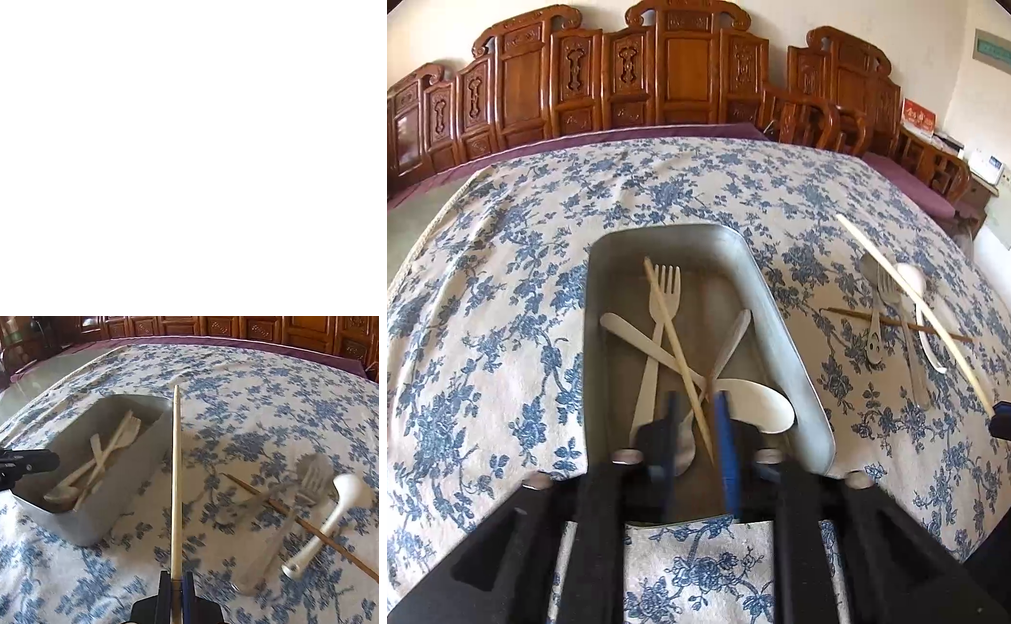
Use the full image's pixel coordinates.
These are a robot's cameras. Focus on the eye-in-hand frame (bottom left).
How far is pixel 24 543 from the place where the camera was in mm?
233

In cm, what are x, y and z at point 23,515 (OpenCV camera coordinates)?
(-20.8, 4.9, 26.5)

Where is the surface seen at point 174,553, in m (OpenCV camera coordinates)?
(-0.007, 0.042, 0.123)

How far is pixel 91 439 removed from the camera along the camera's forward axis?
1.112ft

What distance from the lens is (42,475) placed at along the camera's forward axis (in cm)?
27.6

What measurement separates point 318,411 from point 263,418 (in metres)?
0.109

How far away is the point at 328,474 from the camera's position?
0.847 feet

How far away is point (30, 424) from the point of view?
451mm

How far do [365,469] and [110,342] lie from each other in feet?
5.126

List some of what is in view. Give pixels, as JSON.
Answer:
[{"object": "long cream chopstick", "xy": [175, 483]}]

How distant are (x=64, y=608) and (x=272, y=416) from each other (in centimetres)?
37.1

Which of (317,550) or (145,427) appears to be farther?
(145,427)

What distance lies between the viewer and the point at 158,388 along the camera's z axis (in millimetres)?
467

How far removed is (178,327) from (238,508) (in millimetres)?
1382

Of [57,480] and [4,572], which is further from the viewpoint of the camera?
[57,480]

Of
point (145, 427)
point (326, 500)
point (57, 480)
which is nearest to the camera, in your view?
point (326, 500)

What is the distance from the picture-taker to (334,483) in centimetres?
25.0

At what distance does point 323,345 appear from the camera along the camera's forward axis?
1.014 m
